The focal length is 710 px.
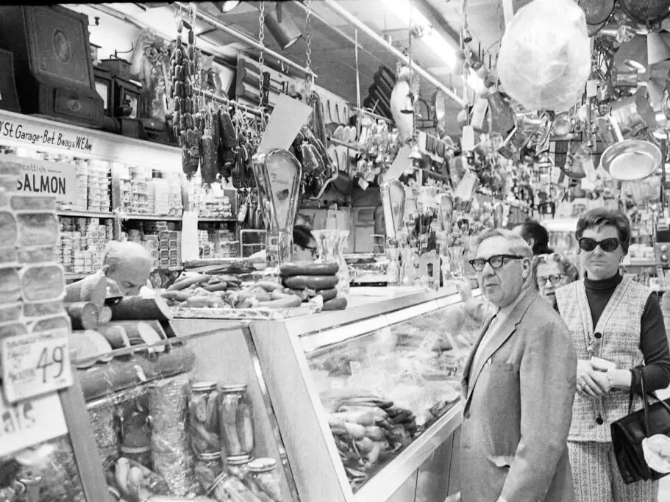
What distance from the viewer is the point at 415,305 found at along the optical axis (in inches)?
133

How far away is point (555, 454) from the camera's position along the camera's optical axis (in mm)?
2233

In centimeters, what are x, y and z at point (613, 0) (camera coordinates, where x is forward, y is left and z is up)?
(307, -121, 109)

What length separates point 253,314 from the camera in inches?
78.6

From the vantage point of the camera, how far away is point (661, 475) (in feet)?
8.60

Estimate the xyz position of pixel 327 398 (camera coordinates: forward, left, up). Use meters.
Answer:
(2.50, 0.03, -0.52)

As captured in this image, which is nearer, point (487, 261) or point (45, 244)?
point (45, 244)

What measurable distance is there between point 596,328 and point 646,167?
7.05 feet

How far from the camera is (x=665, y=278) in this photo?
11.8 metres

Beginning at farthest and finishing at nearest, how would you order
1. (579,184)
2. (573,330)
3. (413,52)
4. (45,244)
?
(579,184)
(413,52)
(573,330)
(45,244)

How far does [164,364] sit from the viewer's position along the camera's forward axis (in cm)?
179

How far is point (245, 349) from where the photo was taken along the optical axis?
6.35 ft

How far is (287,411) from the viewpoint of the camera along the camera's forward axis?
1.90m

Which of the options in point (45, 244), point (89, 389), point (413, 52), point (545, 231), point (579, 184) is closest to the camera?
point (45, 244)

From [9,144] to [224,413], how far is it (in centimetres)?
445

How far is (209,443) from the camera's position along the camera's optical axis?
185 cm

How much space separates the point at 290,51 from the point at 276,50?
0.18 m

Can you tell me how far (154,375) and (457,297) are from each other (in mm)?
2713

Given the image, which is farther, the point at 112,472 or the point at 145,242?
the point at 145,242

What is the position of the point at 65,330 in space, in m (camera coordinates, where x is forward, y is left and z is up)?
(1.04, 0.40, -0.12)

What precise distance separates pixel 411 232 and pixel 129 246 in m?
1.53

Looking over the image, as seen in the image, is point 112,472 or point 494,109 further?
point 494,109

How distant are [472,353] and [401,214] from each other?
148cm
